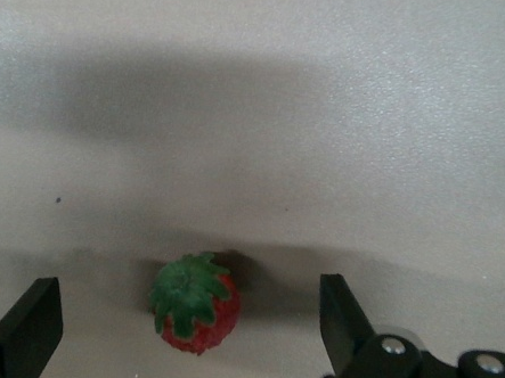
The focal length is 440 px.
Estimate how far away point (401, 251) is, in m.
0.162
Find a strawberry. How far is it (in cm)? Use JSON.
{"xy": [193, 297], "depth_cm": 14.4}
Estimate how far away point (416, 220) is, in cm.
16.1
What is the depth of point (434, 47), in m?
0.156
